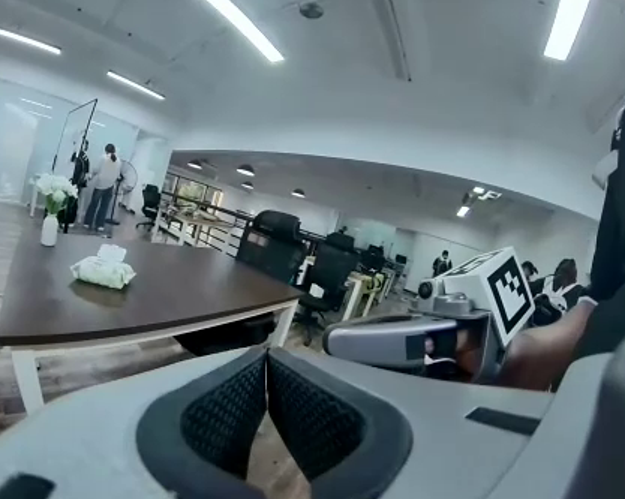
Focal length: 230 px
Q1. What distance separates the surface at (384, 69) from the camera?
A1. ~2.7 meters.

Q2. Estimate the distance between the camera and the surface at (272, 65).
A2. ~3.1 meters.

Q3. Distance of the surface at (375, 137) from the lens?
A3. ~2.8 meters.

